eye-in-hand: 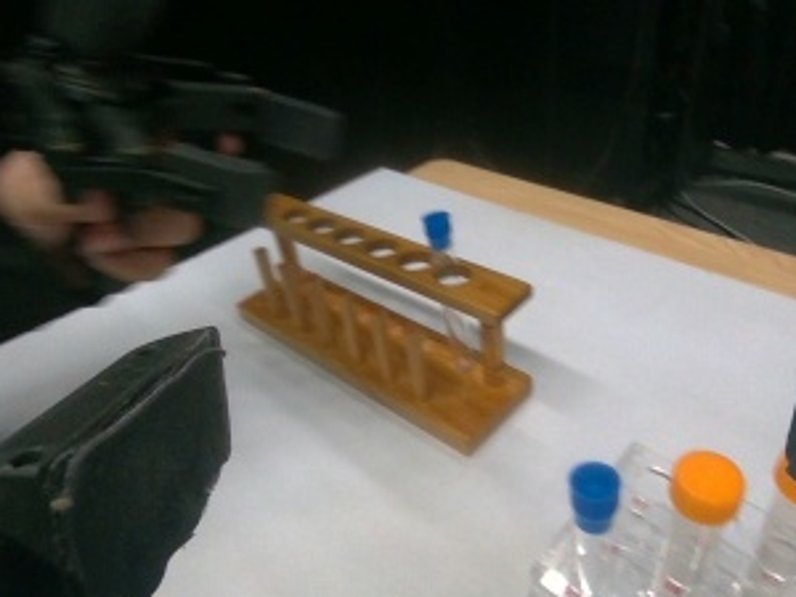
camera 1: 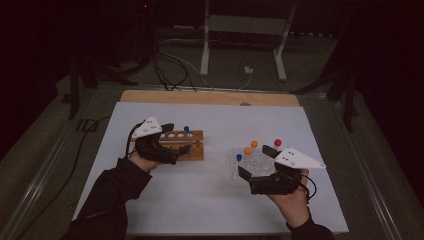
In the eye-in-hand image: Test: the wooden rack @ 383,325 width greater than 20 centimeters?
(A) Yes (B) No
B
